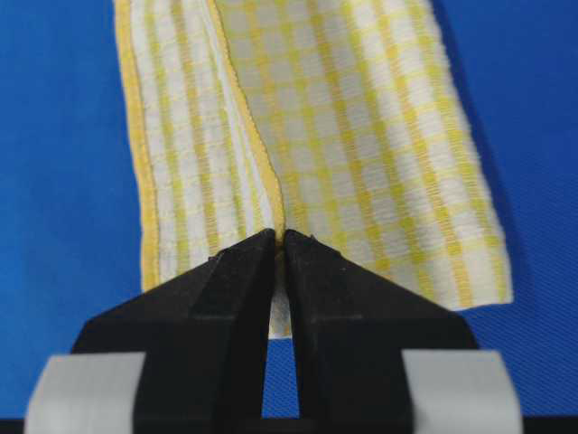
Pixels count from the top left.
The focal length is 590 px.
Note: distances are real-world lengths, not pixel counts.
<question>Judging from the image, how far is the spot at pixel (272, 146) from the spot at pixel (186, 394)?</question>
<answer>approx 6.9 in</answer>
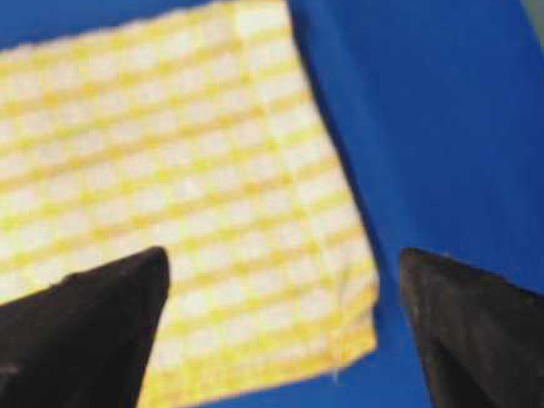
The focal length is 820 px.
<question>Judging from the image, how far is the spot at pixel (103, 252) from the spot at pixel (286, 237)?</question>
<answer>approx 2.5 in</answer>
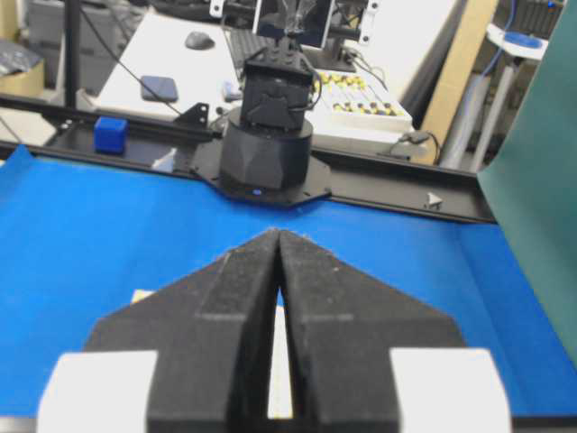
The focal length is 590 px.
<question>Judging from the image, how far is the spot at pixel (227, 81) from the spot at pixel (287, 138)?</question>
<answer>approx 18.1 in</answer>
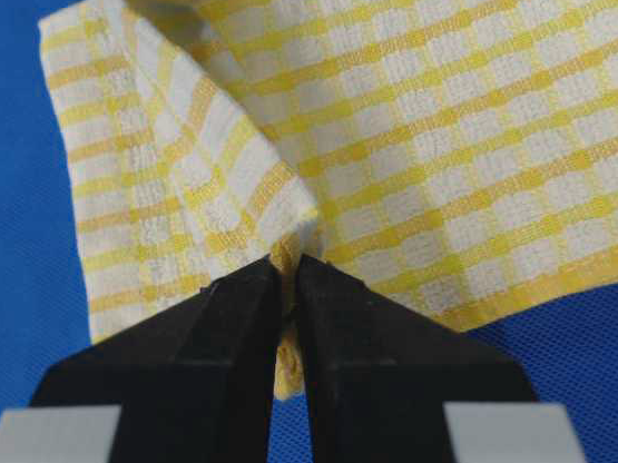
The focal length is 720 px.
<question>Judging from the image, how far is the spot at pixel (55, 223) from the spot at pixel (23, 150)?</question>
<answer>approx 1.2 in</answer>
